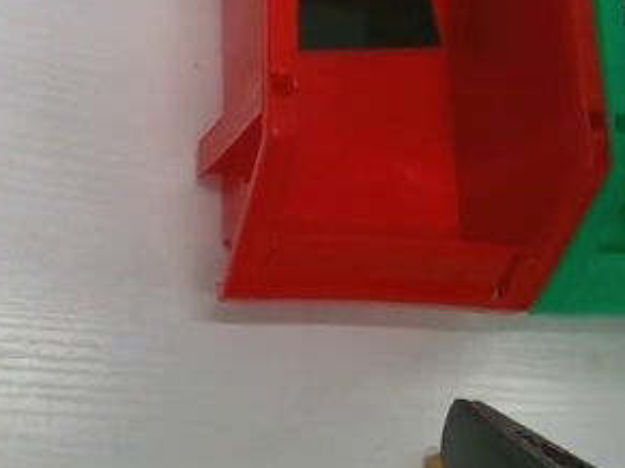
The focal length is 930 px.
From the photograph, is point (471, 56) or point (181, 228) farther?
point (471, 56)

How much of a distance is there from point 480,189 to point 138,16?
0.147m

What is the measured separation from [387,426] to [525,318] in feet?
0.255

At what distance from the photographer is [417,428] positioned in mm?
358

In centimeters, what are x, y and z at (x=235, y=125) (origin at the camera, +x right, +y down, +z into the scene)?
(-2.6, -3.5, 30.9)

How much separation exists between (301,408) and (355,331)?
0.037m

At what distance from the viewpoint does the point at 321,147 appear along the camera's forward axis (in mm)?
370

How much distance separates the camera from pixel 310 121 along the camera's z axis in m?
0.371

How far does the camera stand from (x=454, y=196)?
388 mm

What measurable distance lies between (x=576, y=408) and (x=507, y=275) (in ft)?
0.265

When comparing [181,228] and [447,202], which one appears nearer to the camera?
[181,228]

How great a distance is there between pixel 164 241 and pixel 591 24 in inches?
6.51

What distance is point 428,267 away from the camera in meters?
0.331

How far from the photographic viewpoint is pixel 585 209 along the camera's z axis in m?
0.330

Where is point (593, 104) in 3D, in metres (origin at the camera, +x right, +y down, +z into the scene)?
(0.093, -0.043, 0.327)

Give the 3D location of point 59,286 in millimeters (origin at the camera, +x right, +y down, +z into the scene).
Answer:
(-88, 18, 316)

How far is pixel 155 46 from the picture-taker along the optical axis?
35.3 centimetres

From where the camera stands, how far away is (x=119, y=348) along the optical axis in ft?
1.045

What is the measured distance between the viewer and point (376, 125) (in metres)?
0.382

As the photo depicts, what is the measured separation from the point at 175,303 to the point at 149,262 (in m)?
0.017
